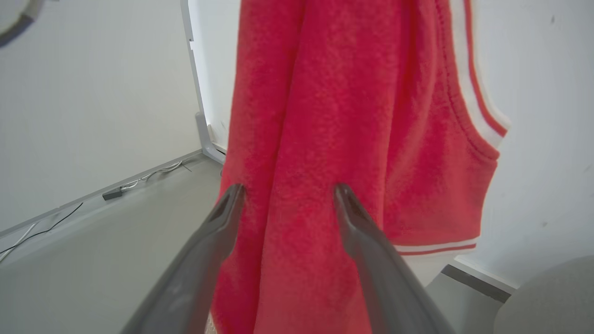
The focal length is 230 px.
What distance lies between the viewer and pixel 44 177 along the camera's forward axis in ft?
2.174

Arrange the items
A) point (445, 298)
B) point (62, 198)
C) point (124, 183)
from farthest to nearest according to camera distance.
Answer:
point (124, 183) > point (62, 198) > point (445, 298)

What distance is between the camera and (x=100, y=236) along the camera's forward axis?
716 millimetres

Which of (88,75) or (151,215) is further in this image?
(151,215)

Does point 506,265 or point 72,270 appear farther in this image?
point 72,270

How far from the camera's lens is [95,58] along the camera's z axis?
2.101ft

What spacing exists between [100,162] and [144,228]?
0.283 metres

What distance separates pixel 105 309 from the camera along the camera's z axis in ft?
1.723

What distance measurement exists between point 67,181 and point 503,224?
4.057 feet

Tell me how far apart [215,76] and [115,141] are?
0.429 m

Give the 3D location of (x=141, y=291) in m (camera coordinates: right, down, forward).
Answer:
(-0.399, 0.273, 0.568)

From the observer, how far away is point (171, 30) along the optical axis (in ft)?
2.475

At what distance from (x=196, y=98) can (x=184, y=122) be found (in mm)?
110

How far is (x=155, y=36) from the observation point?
0.728 m

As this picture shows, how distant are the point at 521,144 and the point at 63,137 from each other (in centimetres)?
116.8

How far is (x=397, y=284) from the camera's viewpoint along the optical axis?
2.53 inches

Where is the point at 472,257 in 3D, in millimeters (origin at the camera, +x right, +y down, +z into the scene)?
(441, 183, 554)

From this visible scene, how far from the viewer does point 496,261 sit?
521 mm

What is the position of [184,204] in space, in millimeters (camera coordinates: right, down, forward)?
(-425, 75, 851)

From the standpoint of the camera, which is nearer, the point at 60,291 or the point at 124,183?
the point at 60,291

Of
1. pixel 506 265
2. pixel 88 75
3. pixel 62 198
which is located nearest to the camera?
pixel 506 265

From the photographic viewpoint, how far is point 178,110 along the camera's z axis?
2.899 feet

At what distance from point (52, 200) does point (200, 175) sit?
485mm
